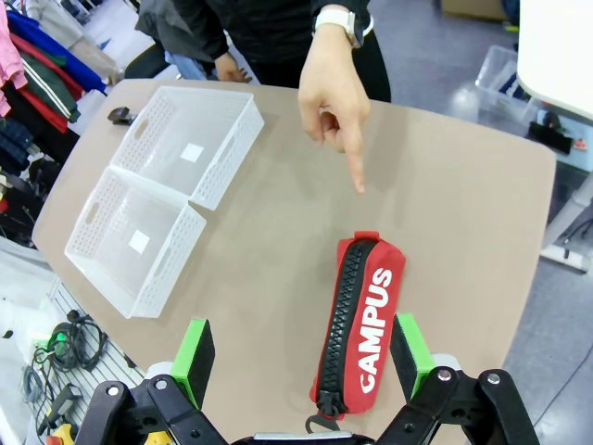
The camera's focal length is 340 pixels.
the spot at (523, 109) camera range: 1283 mm.
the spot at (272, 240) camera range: 515 mm.
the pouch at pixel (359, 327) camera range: 358 mm.
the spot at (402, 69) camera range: 1684 mm.
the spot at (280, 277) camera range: 489 mm.
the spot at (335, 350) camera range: 323 mm.
